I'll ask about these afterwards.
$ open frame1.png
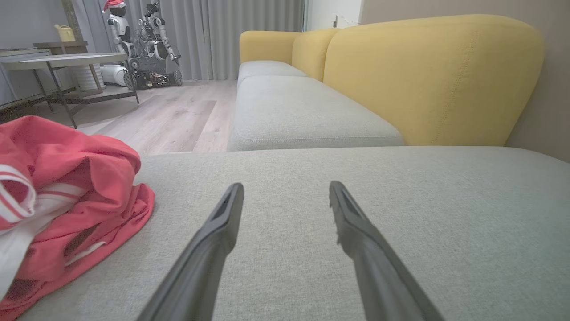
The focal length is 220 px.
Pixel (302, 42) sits 6.7 ft from the camera.
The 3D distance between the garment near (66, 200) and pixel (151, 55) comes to 10.9 ft.
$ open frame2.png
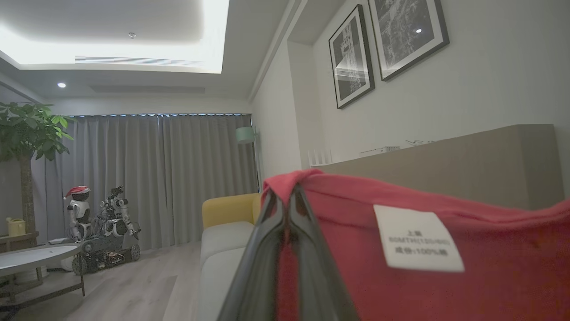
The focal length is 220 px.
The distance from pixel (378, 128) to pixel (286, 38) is 4.4 ft.
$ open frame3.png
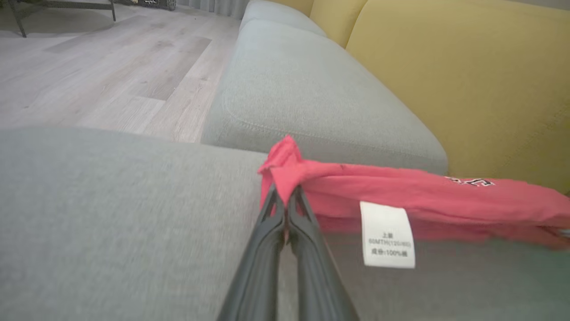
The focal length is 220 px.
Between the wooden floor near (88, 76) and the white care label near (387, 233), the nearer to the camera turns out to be the white care label.
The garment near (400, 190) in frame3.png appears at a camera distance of 0.4 ft.
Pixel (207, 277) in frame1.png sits 0.2 ft from the camera.
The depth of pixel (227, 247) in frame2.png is 5.3 ft.
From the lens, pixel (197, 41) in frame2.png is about 8.3 ft away.
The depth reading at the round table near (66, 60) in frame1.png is 4.4 ft.
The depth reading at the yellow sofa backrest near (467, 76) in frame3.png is 1.7 ft.
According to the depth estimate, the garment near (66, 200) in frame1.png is 0.7 ft from the camera.
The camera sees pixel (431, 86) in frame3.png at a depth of 2.1 ft.
